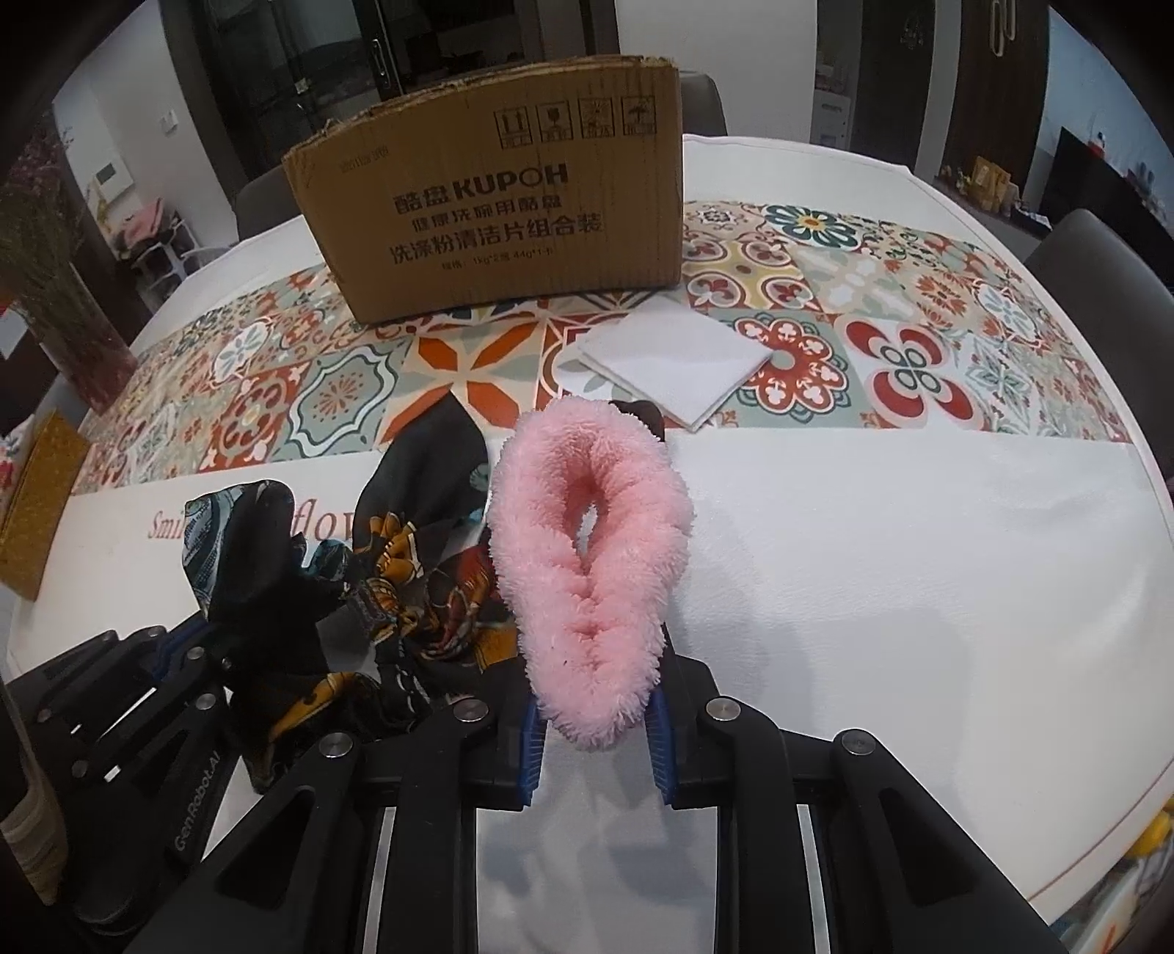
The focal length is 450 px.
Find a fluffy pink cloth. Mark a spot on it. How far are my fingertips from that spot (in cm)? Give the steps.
Where the fingertips would meet: pixel (597, 630), depth ≈ 12.9 cm
Fluffy pink cloth: pixel (588, 614), depth ≈ 9.4 cm
Ahead = object depth - fingertip depth = 9.4 - 12.9 = -3.5 cm
Right of the fingertips ≈ -0.2 cm
Down from the fingertips ≈ -1.4 cm
Straight-line distance = √(ahead² + right² + down²) = √((-3.5)² + (-0.2)² + (-1.4)²) = 3.8 cm
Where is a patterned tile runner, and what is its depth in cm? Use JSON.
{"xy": [886, 326], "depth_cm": 24.5}
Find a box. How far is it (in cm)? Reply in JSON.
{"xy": [527, 180], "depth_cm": 20.3}
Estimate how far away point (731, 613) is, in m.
0.168
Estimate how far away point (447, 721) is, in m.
0.075
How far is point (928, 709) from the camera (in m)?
0.134
